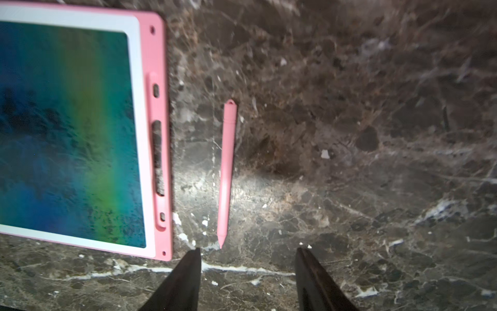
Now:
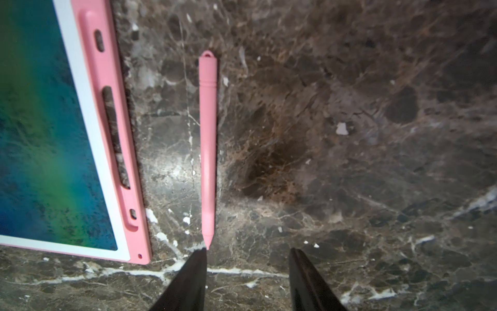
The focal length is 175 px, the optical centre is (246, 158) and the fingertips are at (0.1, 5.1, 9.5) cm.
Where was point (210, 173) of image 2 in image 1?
[226, 185]
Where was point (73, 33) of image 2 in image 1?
[140, 85]
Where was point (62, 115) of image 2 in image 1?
[121, 139]
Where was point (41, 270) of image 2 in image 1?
[75, 266]
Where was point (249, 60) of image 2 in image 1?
[259, 106]
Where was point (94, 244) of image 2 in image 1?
[127, 241]
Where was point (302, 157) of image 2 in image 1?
[296, 174]
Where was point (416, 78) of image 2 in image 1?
[375, 121]
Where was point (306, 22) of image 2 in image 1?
[298, 83]
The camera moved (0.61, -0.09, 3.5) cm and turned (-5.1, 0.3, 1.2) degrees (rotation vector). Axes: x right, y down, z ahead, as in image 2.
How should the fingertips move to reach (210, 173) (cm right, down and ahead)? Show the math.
Same point in image 1: (226, 185)
Lens distortion: small
Without the rotation = (226, 185) rotated by (5.1, -0.3, -1.2) degrees = (226, 170)
Parallax in x = 226 - 210 = 16 px
Pixels from centre = 226 - 246 = -20 px
Depth = (focal length · move right - pixels from centre · move ahead) / parallax = (175 · 0.61 - (-20) · 3.5) / 16 = (106.75 - (-70)) / 16 = 176.75 / 16 = 11.0 cm
Right of the camera = (x - centre x) · depth / focal length = (210 - 246) · 11.0 / 175 = -2.3 cm
Down from the camera = (y - centre y) · depth / focal length = (173 - 158) · 11.0 / 175 = 0.9 cm
From the fingertips = (right, down, depth) - fingertips = (-2.3, 0.9, 11.0) - (0.1, 5.1, 9.5) = (-2.4, -4.2, 1.5) cm
Between the fingers? no
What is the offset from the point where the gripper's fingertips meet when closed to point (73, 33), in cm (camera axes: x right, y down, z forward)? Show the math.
Same point in image 1: (140, 85)
Lens distortion: small
Without the rotation = (140, 85) rotated by (5.1, -0.3, -1.2) degrees = (132, 68)
Parallax in x = 132 - 73 = 59 px
Pixels from centre = 132 - 246 = -114 px
Depth = (focal length · move right - pixels from centre · move ahead) / parallax = (175 · 0.61 - (-114) · 3.5) / 59 = (106.75 - (-399)) / 59 = 505.75 / 59 = 8.6 cm
Right of the camera ≈ -8.5 cm
Down from the camera ≈ -5.8 cm
From the fingertips = (right, down, depth) - fingertips = (-8.5, -5.8, 8.6) - (0.1, 5.1, 9.5) = (-8.6, -10.9, -0.9) cm
Between the fingers? no
